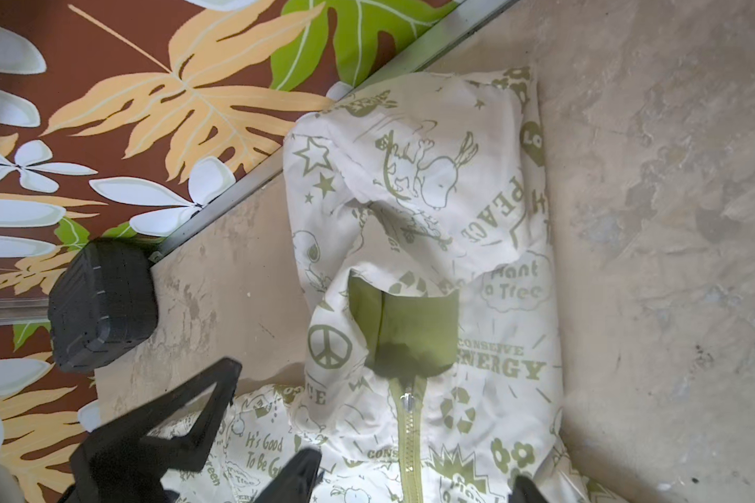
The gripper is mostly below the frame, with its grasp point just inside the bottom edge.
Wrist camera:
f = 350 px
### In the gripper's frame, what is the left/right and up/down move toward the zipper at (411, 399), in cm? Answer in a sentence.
It's 0.4 cm to the right and 9.3 cm down in the gripper's frame.

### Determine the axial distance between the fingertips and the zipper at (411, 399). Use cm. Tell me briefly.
About 14.1 cm.

